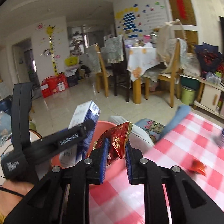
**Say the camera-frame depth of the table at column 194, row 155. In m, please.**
Looks like 0.233 m.

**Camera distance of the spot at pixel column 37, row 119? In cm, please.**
Looks like 153.3 cm.

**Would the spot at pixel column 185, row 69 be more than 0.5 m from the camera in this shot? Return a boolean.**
true

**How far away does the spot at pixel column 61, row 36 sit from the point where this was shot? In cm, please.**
Around 232.4 cm.

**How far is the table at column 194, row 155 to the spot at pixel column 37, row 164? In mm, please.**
Around 374 mm, point to point.

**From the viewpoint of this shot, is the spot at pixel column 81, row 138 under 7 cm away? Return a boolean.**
false

